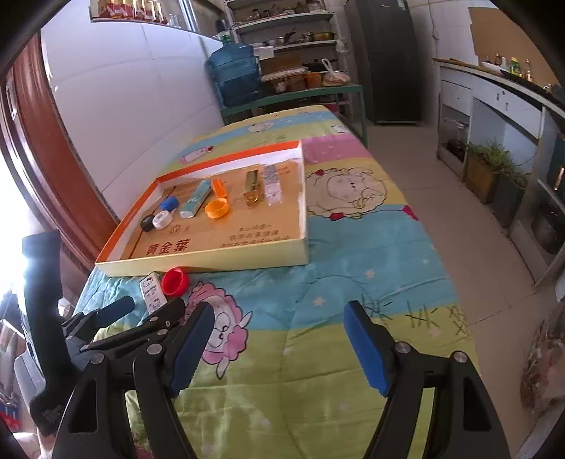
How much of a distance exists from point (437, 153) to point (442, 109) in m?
0.35

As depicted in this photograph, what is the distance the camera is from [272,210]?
256 millimetres

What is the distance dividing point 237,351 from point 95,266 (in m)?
0.33

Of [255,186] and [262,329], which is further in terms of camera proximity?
[255,186]

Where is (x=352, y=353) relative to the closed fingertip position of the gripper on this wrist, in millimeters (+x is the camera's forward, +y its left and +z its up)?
(3, -49, -38)

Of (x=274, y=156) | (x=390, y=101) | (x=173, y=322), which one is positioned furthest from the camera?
(x=390, y=101)

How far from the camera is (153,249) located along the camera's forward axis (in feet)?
0.86

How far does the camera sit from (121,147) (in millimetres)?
383

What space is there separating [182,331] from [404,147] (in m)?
1.86

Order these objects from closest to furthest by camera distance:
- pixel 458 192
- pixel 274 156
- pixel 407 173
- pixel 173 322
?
1. pixel 173 322
2. pixel 274 156
3. pixel 458 192
4. pixel 407 173

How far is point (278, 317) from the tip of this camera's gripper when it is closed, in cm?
4.1

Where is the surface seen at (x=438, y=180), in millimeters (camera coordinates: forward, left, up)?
(1033, -979, 410)

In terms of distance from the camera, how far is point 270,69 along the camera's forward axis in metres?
0.96

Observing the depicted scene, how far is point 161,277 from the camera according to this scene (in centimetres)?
22.0

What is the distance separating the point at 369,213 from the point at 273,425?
8.56 inches

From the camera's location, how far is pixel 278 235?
0.23 metres

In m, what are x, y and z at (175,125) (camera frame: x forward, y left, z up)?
(0.621, 0.375, 0.431)

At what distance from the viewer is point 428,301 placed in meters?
0.14

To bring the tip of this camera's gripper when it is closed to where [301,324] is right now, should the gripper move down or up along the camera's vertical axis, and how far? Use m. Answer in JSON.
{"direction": "down", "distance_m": 0.023}

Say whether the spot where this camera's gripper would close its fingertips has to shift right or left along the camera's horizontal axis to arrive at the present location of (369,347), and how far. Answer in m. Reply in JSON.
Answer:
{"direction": "right", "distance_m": 0.035}

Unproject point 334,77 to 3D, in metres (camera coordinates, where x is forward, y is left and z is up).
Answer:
(0.905, -0.299, 0.935)

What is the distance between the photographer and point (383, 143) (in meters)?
1.47

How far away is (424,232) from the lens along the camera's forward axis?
0.19m

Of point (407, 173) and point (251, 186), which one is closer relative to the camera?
point (251, 186)

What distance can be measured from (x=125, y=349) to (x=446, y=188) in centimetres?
144.4

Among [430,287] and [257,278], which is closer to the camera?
[430,287]

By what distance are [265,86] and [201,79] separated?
0.38 metres
